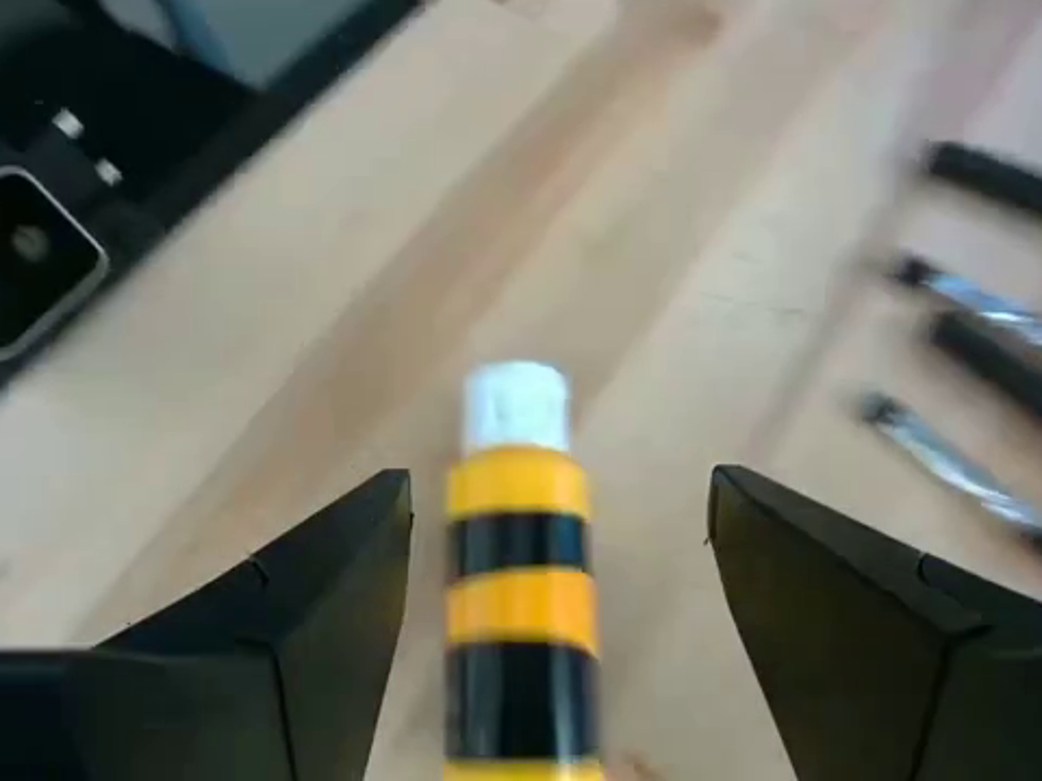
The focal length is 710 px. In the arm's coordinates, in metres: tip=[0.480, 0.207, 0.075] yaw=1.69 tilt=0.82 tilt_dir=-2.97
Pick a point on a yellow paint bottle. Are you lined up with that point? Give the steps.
Yellow paint bottle: at (519, 597)
Spot straight below the gripper: (567, 569)
Offset right in the picture ~ -0.011 m
Offset up in the picture ~ -0.006 m
Picture right, in the arm's axes = (cos(yaw), sin(yaw)) = (cos(1.69), sin(1.69)) = (-0.119, 0.993)
Picture up, in the arm's axes = (-sin(yaw), cos(yaw)) = (-0.993, -0.119)
Move = offset right * picture right + offset up * picture up = -0.011 * (-0.119, 0.993) + (-0.006) * (-0.993, -0.119) = (0.007, -0.010) m
New position = tip + move = (0.480, 0.207) + (0.007, -0.010) = (0.487, 0.197) m
Length of the move = sqrt(0.007**2 + (-0.010)**2) = 0.012 m
Lined up (within 0.02 m)? 0.012 < 0.02, so yes
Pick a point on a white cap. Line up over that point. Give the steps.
White cap: at (519, 389)
Spot straight below the gripper: (567, 569)
Offset right in the picture ~ -0.010 m
Offset up in the picture ~ 0.042 m
Picture right, in the arm's axes = (cos(yaw), sin(yaw)) = (cos(1.69), sin(1.69)) = (-0.119, 0.993)
Picture up, in the arm's axes = (-sin(yaw), cos(yaw)) = (-0.993, -0.119)
Move = offset right * picture right + offset up * picture up = -0.010 * (-0.119, 0.993) + 0.042 * (-0.993, -0.119) = (-0.041, -0.015) m
New position = tip + move = (0.480, 0.207) + (-0.041, -0.015) = (0.439, 0.192) m
Length of the move = sqrt((-0.041)**2 + (-0.015)**2) = 0.044 m
Already lined up (within 0.02 m)? 0.044 >= 0.02, so no
